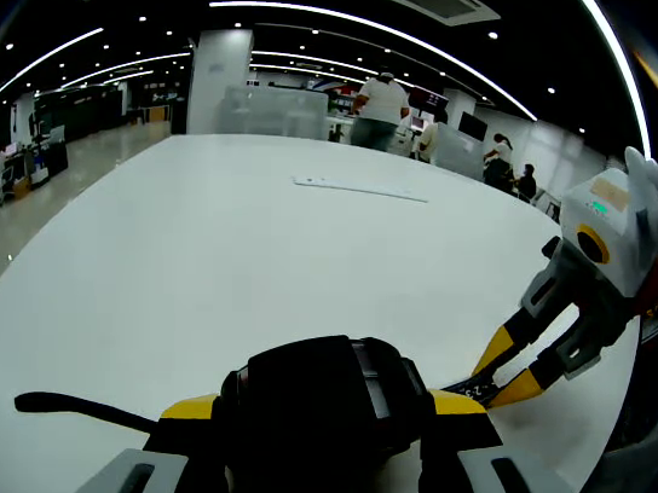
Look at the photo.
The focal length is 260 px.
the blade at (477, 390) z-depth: 140 millimeters
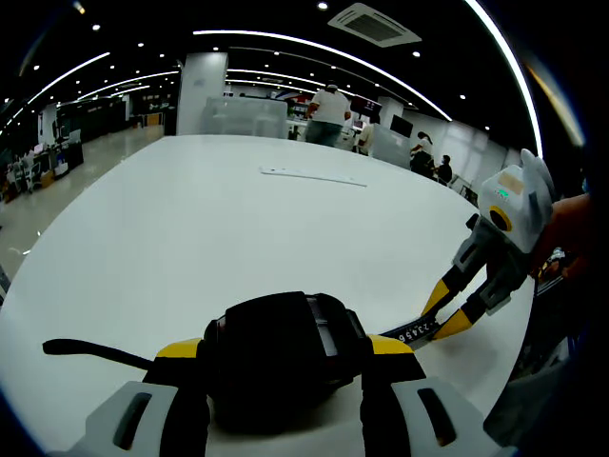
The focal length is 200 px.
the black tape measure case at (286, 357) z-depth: 71 millimeters
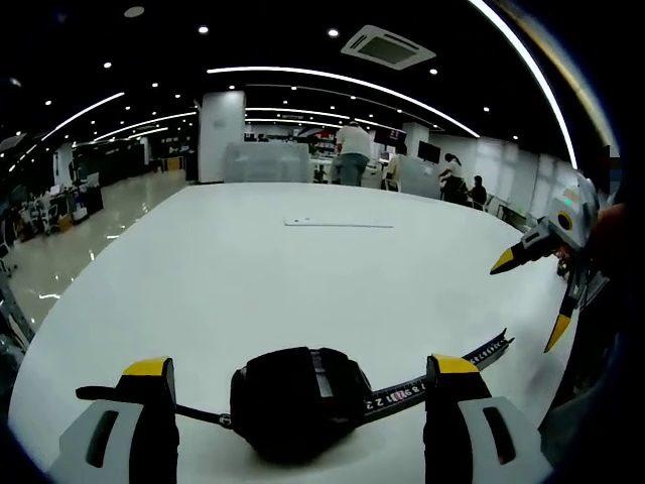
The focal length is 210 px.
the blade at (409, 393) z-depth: 150 millimeters
